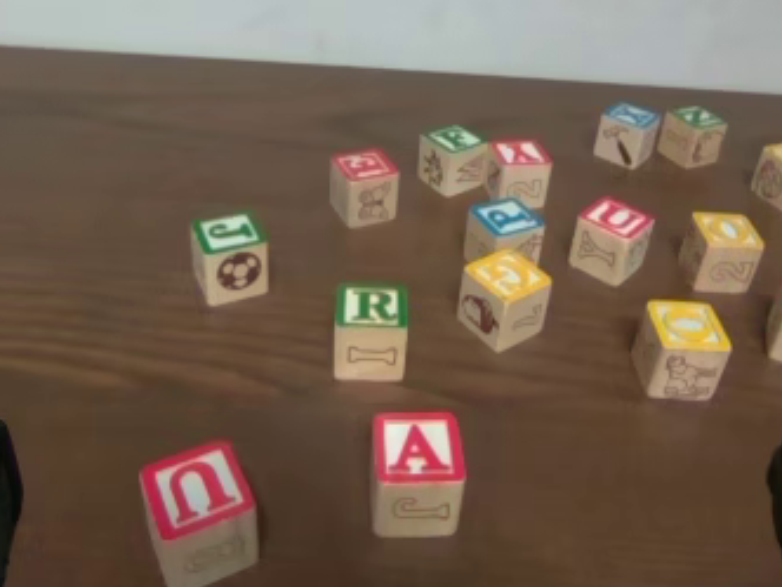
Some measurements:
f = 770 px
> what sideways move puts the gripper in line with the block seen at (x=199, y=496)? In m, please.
The lateral move that lines the hand up with the block seen at (x=199, y=496) is 0.060 m to the left.
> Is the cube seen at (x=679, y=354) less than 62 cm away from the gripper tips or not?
yep
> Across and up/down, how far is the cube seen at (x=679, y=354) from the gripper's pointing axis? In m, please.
In the gripper's frame, pointing the fingers straight at the cube seen at (x=679, y=354) calls for a shift of 0.120 m to the right and 0.127 m down.
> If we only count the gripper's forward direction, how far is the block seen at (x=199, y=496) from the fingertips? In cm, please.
The approach-axis offset between the TCP and the block seen at (x=199, y=496) is 10.4 cm.
